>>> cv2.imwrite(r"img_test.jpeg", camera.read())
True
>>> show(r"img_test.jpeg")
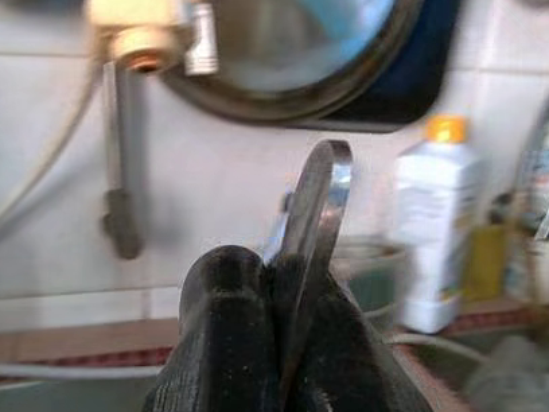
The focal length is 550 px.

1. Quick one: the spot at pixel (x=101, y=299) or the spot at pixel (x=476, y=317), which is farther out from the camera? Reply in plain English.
The spot at pixel (x=476, y=317) is further away.
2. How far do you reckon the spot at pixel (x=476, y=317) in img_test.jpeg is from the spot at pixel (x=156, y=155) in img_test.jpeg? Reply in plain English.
About 41.6 centimetres apart.
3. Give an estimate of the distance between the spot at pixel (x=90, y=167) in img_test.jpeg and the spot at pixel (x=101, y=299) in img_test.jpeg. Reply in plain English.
Roughly 14.2 centimetres in a straight line.
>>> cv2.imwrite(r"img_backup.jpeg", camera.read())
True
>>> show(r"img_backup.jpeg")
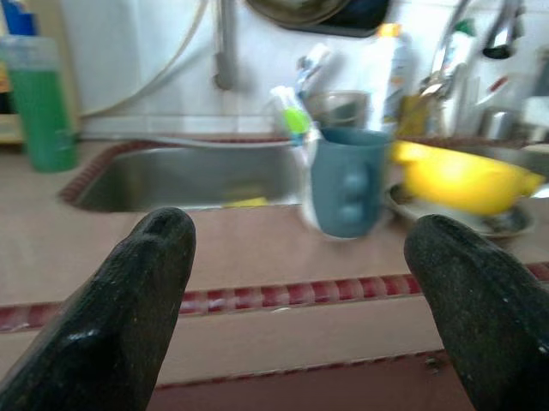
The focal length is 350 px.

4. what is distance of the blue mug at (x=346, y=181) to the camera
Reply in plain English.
Roughly 29.1 centimetres.
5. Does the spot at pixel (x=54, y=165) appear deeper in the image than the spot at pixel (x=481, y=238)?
Yes
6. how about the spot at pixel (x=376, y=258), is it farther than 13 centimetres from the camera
Yes
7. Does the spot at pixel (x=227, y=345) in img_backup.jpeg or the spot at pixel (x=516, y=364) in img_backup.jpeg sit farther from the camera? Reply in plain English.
My answer is the spot at pixel (x=227, y=345) in img_backup.jpeg.
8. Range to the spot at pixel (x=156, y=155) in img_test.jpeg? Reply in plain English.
The spot at pixel (x=156, y=155) in img_test.jpeg sits about 53.5 centimetres away.
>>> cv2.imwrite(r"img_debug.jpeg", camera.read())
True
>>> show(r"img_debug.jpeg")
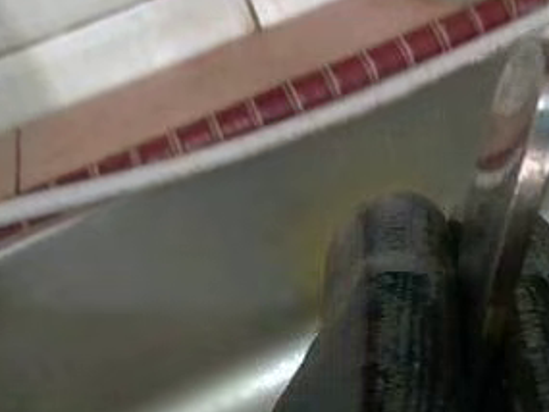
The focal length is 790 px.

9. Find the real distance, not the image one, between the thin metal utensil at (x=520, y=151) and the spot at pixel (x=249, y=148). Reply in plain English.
About 28.3 centimetres, straight-line.
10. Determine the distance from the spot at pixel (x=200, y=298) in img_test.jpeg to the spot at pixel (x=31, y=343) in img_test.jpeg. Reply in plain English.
About 50.6 centimetres, straight-line.
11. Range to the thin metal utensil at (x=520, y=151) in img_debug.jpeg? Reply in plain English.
Approximately 6.4 centimetres.
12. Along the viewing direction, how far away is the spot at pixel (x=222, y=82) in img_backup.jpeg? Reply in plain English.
Estimated at 65.3 centimetres.
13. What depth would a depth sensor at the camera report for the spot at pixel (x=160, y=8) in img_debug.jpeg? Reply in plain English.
About 39.9 centimetres.
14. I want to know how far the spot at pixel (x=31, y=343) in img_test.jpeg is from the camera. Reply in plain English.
Around 50.9 centimetres.
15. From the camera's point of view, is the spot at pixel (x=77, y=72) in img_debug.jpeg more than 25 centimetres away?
Yes
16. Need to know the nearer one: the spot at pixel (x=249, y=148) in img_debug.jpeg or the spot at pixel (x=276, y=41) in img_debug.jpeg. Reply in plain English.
The spot at pixel (x=249, y=148) in img_debug.jpeg, it seems.
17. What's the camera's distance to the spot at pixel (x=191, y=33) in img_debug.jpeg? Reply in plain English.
Maybe 40.9 centimetres.
